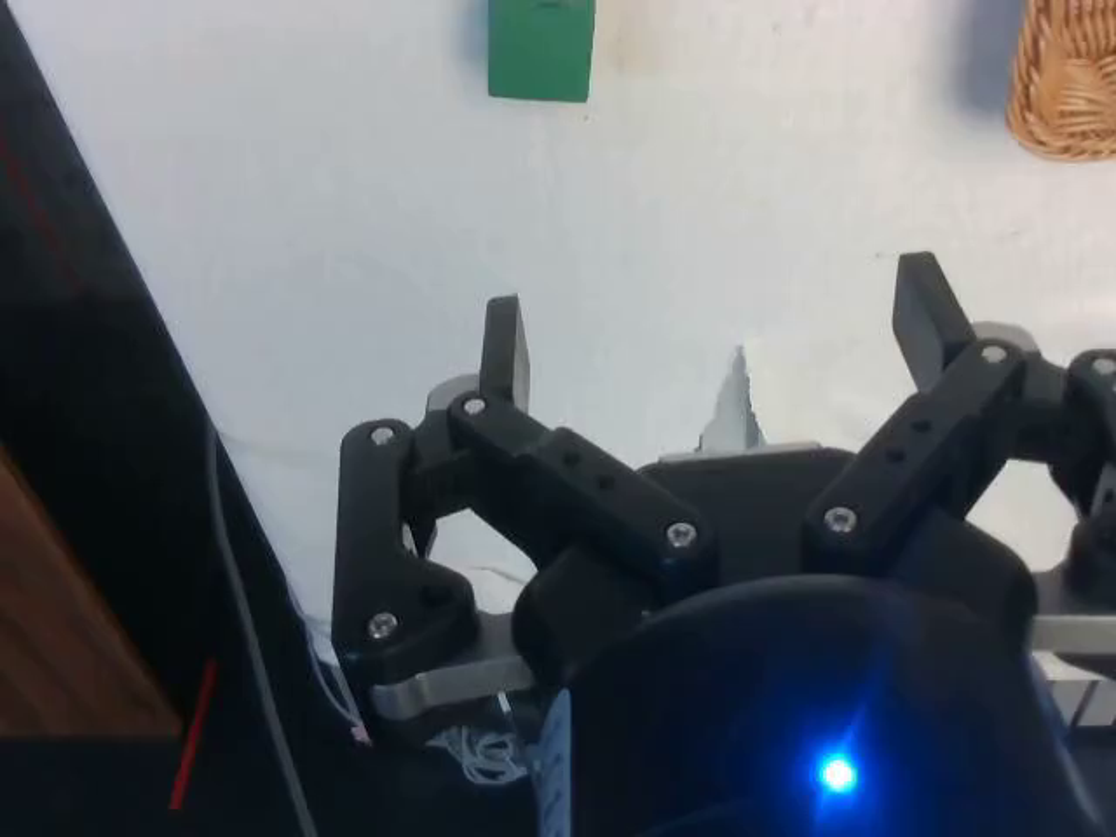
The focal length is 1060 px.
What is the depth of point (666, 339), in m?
0.693
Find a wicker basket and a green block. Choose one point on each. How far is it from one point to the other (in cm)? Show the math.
Wicker basket: at (1064, 107), depth ≈ 52.5 cm
Green block: at (539, 51), depth ≈ 50.2 cm
Offset in the image plane ≈ 25.8 cm
Depth offset = 52.5 - 50.2 = 2.3 cm
Distance = sqrt(offset in the image plane^2 + depth offset^2) = sqrt(25.8^2 + 2.3^2) = 25.9 cm
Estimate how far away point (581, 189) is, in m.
0.611
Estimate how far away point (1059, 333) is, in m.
0.682
